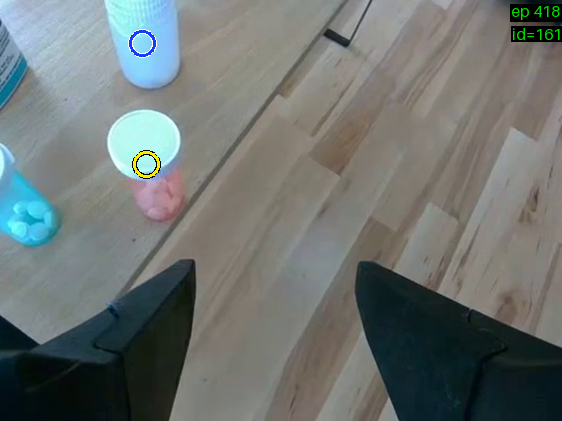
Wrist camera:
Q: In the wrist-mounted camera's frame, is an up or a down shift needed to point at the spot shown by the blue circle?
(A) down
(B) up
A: B
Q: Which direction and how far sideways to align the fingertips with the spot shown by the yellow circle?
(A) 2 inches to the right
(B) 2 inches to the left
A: B
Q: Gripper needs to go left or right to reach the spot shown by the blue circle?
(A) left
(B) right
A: A
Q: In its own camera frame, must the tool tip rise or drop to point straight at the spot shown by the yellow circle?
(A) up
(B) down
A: A
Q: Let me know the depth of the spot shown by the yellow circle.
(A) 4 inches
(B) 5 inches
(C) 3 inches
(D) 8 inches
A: B
